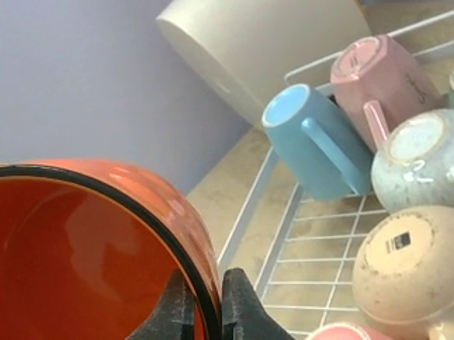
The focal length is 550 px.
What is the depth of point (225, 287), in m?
0.126
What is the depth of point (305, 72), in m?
0.600
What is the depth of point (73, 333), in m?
0.192
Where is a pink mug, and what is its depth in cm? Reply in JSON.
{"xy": [381, 87], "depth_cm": 47.6}
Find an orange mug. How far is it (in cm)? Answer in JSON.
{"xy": [16, 270], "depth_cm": 18.2}
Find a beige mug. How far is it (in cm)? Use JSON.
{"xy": [425, 266], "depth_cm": 32.7}
